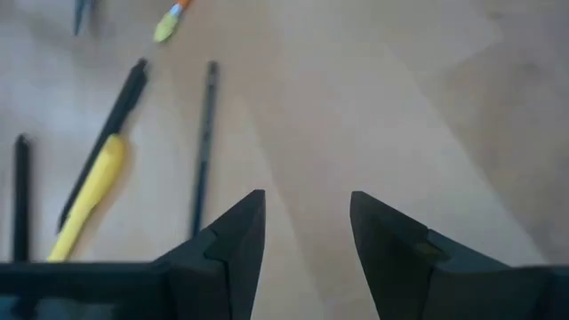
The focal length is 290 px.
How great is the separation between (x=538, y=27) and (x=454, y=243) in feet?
0.453

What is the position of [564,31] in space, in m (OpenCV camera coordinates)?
(0.131, -0.059, 0.133)

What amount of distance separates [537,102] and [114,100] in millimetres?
275

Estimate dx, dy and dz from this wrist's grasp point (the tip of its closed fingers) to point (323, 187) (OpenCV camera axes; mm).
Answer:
(10, -4, 40)

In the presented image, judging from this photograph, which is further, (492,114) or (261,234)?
(492,114)

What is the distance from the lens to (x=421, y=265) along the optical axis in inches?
2.40

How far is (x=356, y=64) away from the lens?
0.545 feet

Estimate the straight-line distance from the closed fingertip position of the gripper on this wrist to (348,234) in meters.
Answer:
0.039

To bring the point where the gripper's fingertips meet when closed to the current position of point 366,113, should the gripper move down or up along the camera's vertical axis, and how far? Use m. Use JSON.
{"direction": "up", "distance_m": 0.043}

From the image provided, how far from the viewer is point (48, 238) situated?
0.681 feet

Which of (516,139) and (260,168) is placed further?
(260,168)

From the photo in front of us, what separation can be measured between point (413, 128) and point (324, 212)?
0.061 meters

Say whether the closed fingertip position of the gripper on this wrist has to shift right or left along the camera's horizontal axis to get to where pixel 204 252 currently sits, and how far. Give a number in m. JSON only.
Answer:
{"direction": "left", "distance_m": 0.027}

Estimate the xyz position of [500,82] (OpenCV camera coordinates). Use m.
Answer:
(0.105, -0.037, 0.136)

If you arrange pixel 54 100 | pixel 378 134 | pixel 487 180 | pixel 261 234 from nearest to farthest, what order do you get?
pixel 261 234 → pixel 487 180 → pixel 378 134 → pixel 54 100

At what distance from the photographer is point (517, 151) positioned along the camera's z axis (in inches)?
4.91

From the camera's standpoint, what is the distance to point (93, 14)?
0.929ft

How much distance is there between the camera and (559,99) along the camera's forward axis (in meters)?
0.126

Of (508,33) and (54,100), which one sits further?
(54,100)

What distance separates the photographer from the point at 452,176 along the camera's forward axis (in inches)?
5.14

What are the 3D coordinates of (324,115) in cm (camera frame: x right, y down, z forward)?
(2.3, -2.5, 16.3)

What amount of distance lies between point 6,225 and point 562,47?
0.384m

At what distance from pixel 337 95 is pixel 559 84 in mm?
100

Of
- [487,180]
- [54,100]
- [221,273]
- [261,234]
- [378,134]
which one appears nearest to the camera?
[221,273]

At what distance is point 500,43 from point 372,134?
77 millimetres

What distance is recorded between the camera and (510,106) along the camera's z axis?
5.17 inches

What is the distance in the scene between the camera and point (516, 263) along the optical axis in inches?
4.39
